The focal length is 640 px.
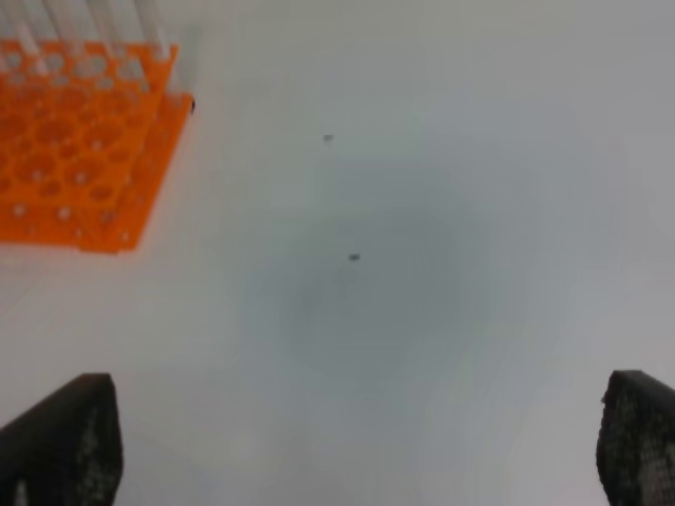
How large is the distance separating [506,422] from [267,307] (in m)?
0.17

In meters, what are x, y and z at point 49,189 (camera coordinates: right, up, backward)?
(-0.199, 0.045, -0.445)

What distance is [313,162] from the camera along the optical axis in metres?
0.52

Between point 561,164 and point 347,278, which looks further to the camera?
point 561,164

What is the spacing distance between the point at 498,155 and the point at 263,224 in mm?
195

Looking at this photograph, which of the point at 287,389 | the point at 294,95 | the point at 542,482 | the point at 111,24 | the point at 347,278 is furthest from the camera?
the point at 294,95

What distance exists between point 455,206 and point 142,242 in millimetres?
234

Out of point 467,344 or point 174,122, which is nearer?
point 467,344

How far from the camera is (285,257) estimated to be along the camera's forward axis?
0.46 metres

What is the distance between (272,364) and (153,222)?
0.511 ft

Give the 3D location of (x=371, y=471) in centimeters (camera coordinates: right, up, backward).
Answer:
(1.8, -12.4, -37.0)

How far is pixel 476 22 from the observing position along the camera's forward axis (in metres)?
0.62

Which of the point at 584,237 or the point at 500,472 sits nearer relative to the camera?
the point at 500,472

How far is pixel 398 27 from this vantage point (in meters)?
0.62

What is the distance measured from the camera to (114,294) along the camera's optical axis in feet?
1.48

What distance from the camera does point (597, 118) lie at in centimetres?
53.3

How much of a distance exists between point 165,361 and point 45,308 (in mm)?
99

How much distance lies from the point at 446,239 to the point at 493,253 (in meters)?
0.03

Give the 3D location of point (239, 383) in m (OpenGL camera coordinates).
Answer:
(-0.063, -0.081, -0.407)

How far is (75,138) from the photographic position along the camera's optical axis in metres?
0.47

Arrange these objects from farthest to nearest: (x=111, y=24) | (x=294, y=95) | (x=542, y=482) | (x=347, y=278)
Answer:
(x=294, y=95) > (x=111, y=24) > (x=347, y=278) > (x=542, y=482)

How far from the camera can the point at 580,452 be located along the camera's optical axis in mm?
372

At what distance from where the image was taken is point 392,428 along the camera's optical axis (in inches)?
15.15
